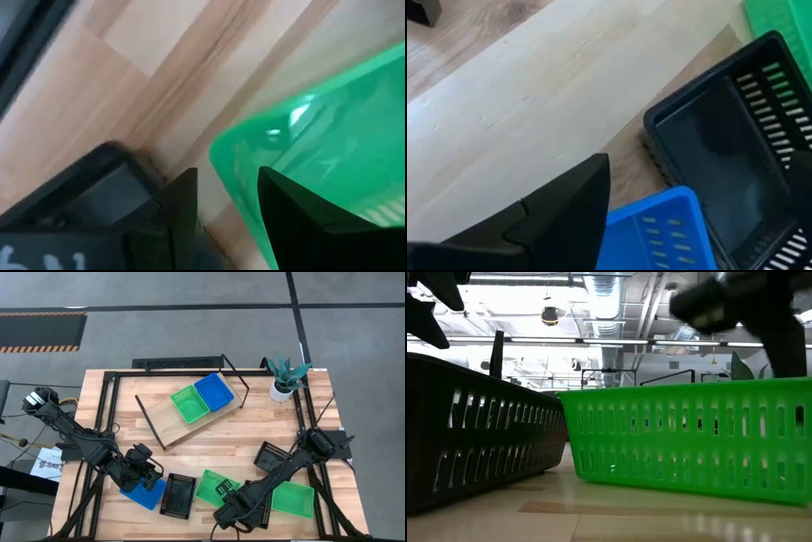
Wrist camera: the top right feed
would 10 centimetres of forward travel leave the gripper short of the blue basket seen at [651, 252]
No.
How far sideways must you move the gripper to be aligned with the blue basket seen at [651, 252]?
Left: 0.019 metres.
